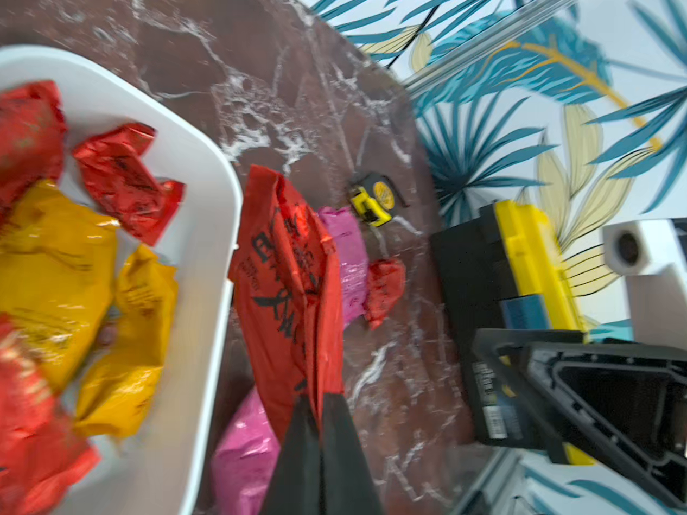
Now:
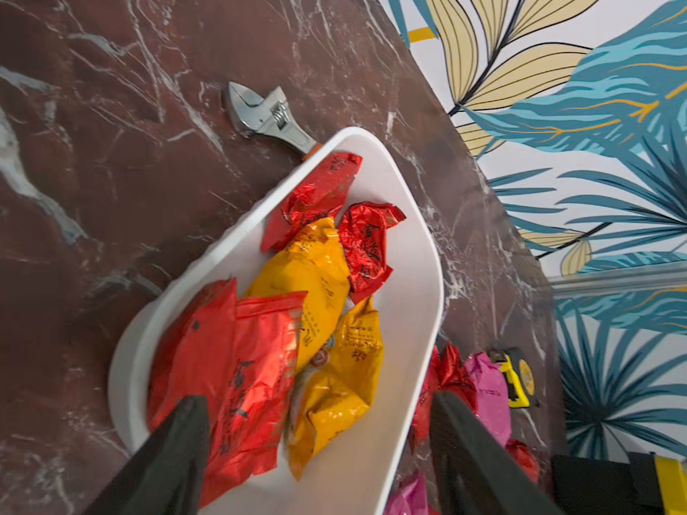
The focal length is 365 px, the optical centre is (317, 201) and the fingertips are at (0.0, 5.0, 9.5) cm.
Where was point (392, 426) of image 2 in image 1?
[199, 369]
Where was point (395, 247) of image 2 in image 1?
[174, 160]
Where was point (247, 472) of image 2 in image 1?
[64, 487]
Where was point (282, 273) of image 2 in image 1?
out of view
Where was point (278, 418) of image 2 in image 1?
[63, 431]
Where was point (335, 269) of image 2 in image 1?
[82, 236]
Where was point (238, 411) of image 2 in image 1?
out of view
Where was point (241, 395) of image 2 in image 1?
out of view
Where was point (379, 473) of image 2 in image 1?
[195, 416]
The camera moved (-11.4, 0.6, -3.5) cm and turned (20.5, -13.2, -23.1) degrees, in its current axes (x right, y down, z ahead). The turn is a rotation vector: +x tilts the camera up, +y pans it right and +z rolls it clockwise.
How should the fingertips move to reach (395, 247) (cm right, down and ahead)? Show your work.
In image 1: (174, 160)
Lens distortion: small
With the camera's turn undone = (174, 160) rotated by (-20.5, 13.2, 23.1) degrees = (263, 254)
Shift in x = 263 - 395 = -132 px
Pixels from centre = 263 - 317 = -54 px
Depth = (focal length * move right - pixels from centre * move ahead) / shift = (365 * (-11.4) - (-54) * (-3.5)) / (-132) = (-4161 - 189) / (-132) = -4350 / (-132) = 33.0 cm
Right of the camera: about 7.1 cm
Down from the camera: about 3.8 cm
From the fingertips = (right, down, depth) - fingertips = (7.1, 3.8, 33.0) - (0.0, 5.0, 9.5) = (7.1, -1.2, 23.5) cm
If I closed now, would that point be between the fingertips? no
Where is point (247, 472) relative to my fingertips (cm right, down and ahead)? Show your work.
In image 1: (64, 487)
Lens distortion: small
With the camera's turn undone = (64, 487) rotated by (-20.5, 13.2, 23.1) degrees = (-15, 540)
Shift in x = -15 - 247 = -262 px
Pixels from centre = -15 - 317 = -332 px
Depth = (focal length * move right - pixels from centre * move ahead) / shift = (365 * (-11.4) - (-332) * (-3.5)) / (-262) = (-4161 - 1162) / (-262) = -5323 / (-262) = 20.3 cm
Right of the camera: about -3.9 cm
Down from the camera: about 14.1 cm
From the fingertips = (right, down, depth) - fingertips = (-3.9, 14.1, 20.3) - (0.0, 5.0, 9.5) = (-3.9, 9.1, 10.8) cm
If I closed now, would that point be between the fingertips? no
